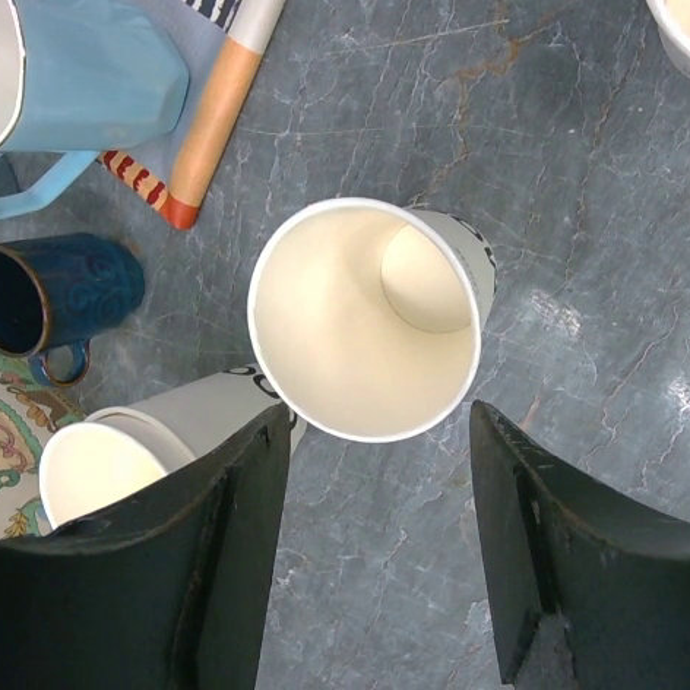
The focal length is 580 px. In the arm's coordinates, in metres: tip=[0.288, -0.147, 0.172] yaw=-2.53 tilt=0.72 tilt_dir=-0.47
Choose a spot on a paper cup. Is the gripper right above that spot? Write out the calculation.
Paper cup: at (372, 294)
Where the gripper would land: (504, 300)
Gap right in the image ≈ -0.064 m
Gap up in the image ≈ 0.003 m
Image right, in the arm's axes = (cos(yaw), sin(yaw)) = (cos(-2.53), sin(-2.53)) = (-0.819, -0.574)
Image up, in the arm's axes = (-sin(yaw), cos(yaw)) = (0.574, -0.819)
Move = gap right × image right + gap up × image up = -0.064 × (-0.819, -0.574) + 0.003 × (0.574, -0.819) = (0.054, 0.034) m
New position = tip + move = (0.288, -0.147) + (0.054, 0.034) = (0.342, -0.113) m
Length of the move = √(0.054² + 0.034²) = 0.064 m
Lined up (within 0.02 m)? 0.064 ≥ 0.02, so no
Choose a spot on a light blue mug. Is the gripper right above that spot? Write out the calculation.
Light blue mug: at (28, 69)
Where the gripper would land: (504, 300)
Gap right in the image ≈ -0.162 m
Gap up in the image ≈ 0.103 m
Image right, in the arm's axes = (cos(yaw), sin(yaw)) = (cos(-2.53), sin(-2.53)) = (-0.819, -0.574)
Image up, in the arm's axes = (-sin(yaw), cos(yaw)) = (0.574, -0.819)
Move = gap right × image right + gap up × image up = -0.162 × (-0.819, -0.574) + 0.103 × (0.574, -0.819) = (0.192, 0.009) m
New position = tip + move = (0.288, -0.147) + (0.192, 0.009) = (0.480, -0.138) m
Length of the move = √(0.192² + 0.009²) = 0.192 m
Lined up (within 0.02 m)? 0.192 ≥ 0.02, so no
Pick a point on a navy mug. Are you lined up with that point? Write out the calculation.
Navy mug: at (47, 294)
Where the gripper would land: (504, 300)
Gap right in the image ≈ -0.223 m
Gap up in the image ≈ 0.005 m
Image right, in the arm's axes = (cos(yaw), sin(yaw)) = (cos(-2.53), sin(-2.53)) = (-0.819, -0.574)
Image up, in the arm's axes = (-sin(yaw), cos(yaw)) = (0.574, -0.819)
Move = gap right × image right + gap up × image up = -0.223 × (-0.819, -0.574) + 0.005 × (0.574, -0.819) = (0.186, 0.124) m
New position = tip + move = (0.288, -0.147) + (0.186, 0.124) = (0.474, -0.023) m
Length of the move = √(0.186² + 0.124²) = 0.224 m
Lined up (within 0.02 m)? 0.224 ≥ 0.02, so no
